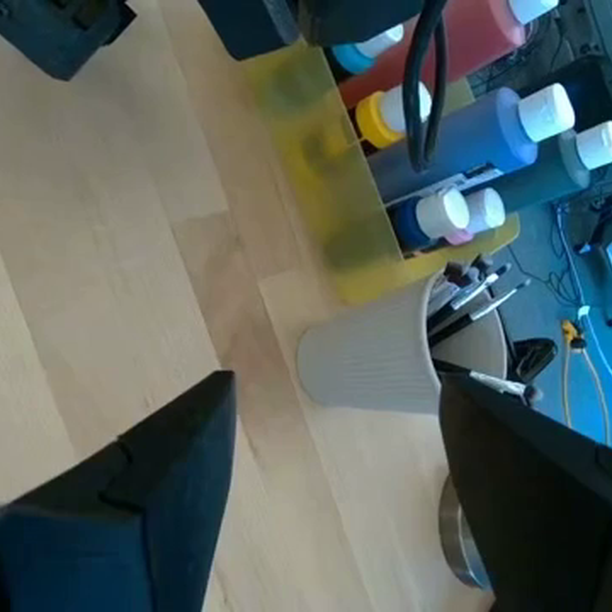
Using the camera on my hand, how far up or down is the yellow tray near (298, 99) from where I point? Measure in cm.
Up by 5.3 cm.
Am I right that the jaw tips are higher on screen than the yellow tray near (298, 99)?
No.
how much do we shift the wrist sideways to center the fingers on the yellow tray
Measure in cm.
Left by 0.8 cm.
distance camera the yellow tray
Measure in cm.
35.8 cm.
